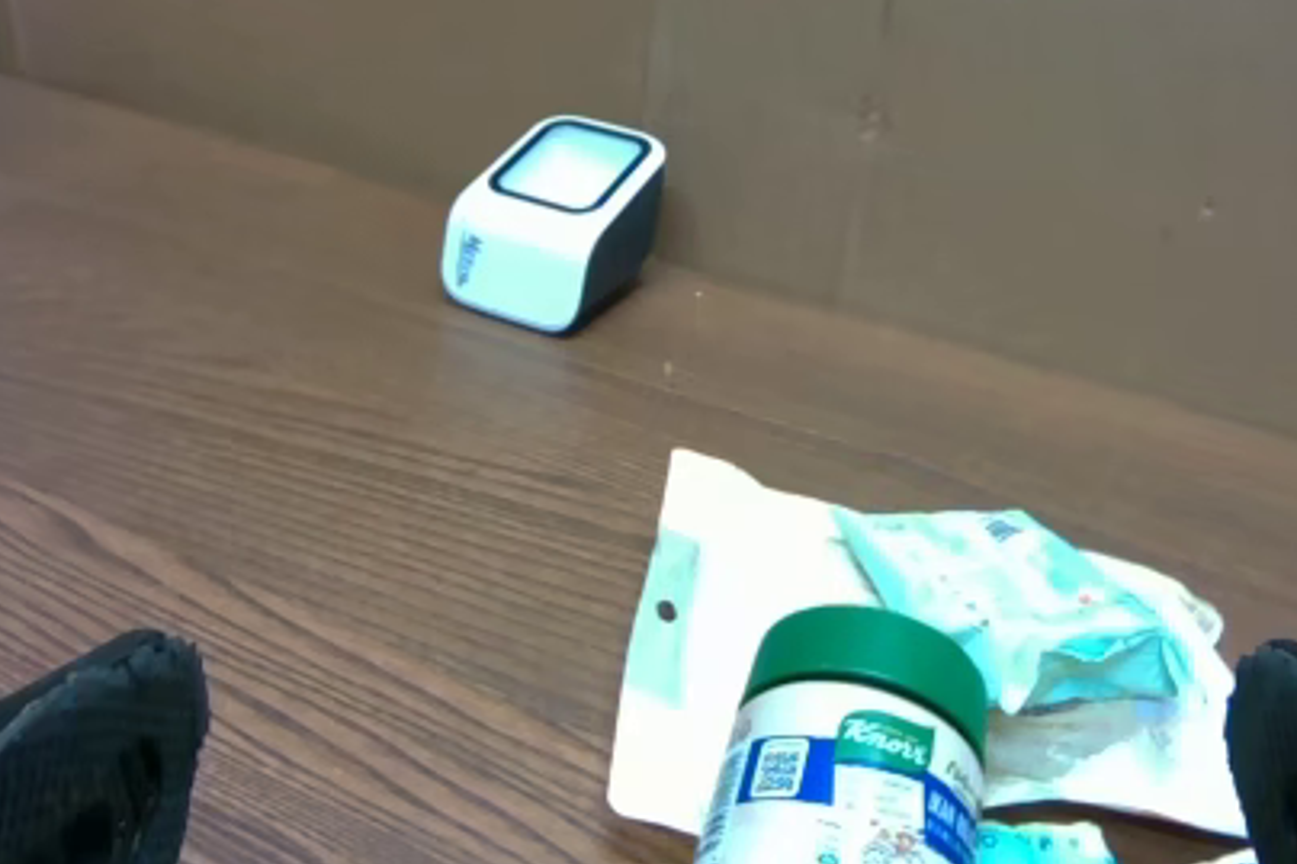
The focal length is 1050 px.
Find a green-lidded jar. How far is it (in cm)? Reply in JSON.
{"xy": [855, 778], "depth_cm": 23.6}
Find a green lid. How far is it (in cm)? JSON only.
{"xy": [842, 643], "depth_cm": 26.6}
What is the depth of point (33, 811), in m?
0.07
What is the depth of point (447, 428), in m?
0.47
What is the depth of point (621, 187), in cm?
58.4
